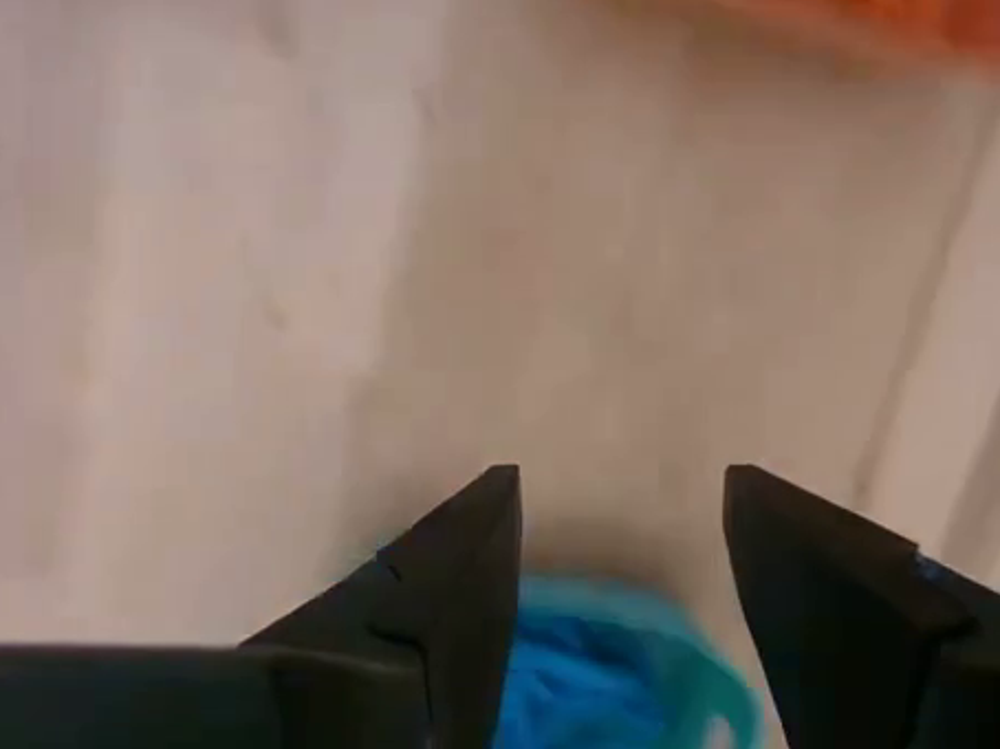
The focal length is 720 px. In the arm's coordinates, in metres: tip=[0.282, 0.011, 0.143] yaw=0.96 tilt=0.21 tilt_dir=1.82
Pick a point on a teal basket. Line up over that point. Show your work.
Teal basket: pixel (697, 690)
Going straight down, the gripper lands at: (534, 361)
Offset right in the picture ≈ 0.053 m
Offset up in the picture ≈ -0.113 m
Picture right, in the arm's axes = (cos(yaw), sin(yaw)) = (cos(0.96), sin(0.96)) = (0.574, 0.819)
Picture up, in the arm's axes = (-sin(yaw), cos(yaw)) = (-0.819, 0.574)
Move = offset right × picture right + offset up × picture up = 0.053 × (0.574, 0.819) + (-0.113) × (-0.819, 0.574) = (0.123, -0.021) m
Goal = tip + move = (0.282, 0.011) + (0.123, -0.021) = (0.405, -0.010) m
Distance to move = √(0.123² + (-0.021)²) = 0.125 m
Lined up already (within 0.02 m)? 0.125 ≥ 0.02, so no
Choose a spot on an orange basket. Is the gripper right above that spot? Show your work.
Orange basket: pixel (981, 25)
Going straight down, the gripper lands at: (534, 361)
Offset right in the picture ≈ 0.142 m
Offset up in the picture ≈ 0.108 m
Picture right, in the arm's axes = (cos(yaw), sin(yaw)) = (cos(0.96), sin(0.96)) = (0.574, 0.819)
Picture up, in the arm's axes = (-sin(yaw), cos(yaw)) = (-0.819, 0.574)
Move = offset right × picture right + offset up × picture up = 0.142 × (0.574, 0.819) + 0.108 × (-0.819, 0.574) = (-0.007, 0.178) m
Goal = tip + move = (0.282, 0.011) + (-0.007, 0.178) = (0.275, 0.189) m
Distance to move = √((-0.007)² + 0.178²) = 0.178 m
Lined up (within 0.02 m)? 0.178 ≥ 0.02, so no
